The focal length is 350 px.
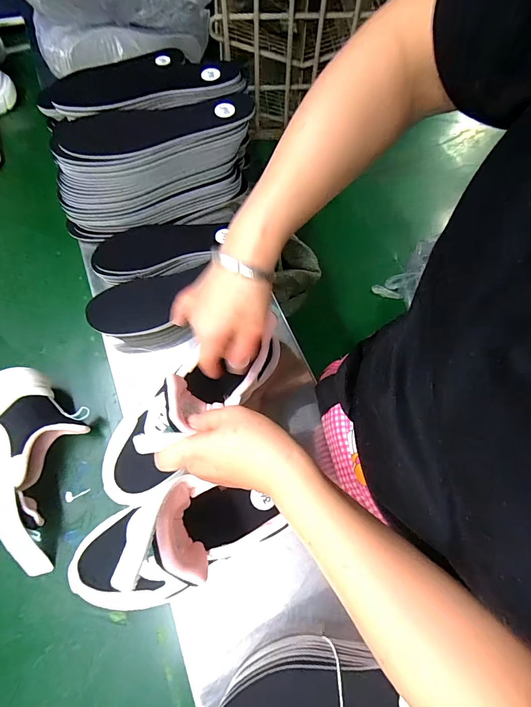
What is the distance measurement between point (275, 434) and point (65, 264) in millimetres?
477

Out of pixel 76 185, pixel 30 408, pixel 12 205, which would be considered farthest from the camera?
pixel 12 205

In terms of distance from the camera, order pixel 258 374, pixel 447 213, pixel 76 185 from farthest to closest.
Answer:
pixel 447 213
pixel 76 185
pixel 258 374

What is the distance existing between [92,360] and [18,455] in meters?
0.15

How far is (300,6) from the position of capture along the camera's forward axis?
3.903 feet

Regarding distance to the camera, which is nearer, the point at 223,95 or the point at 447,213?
the point at 223,95

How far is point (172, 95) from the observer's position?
1.578 feet

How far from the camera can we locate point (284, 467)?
241 millimetres

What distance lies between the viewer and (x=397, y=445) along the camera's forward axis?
0.806 ft

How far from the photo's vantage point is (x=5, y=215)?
0.59 meters

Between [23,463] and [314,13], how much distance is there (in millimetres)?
1601

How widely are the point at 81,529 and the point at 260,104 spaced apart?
1.64m

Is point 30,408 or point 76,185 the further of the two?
point 76,185

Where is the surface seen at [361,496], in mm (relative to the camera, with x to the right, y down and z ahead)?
(91, 135, 333)

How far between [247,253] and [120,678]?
42.3cm

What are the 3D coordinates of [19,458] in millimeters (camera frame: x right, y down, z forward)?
(-257, 110, 367)

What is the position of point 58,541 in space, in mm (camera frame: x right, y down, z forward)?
(-230, 210, 391)

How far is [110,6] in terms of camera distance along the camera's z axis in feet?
1.97

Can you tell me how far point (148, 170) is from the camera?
1.535 feet

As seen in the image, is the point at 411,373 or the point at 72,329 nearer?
the point at 411,373

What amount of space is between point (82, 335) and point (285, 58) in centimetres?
141.1

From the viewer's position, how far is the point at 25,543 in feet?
1.18

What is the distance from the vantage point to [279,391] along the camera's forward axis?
0.71m
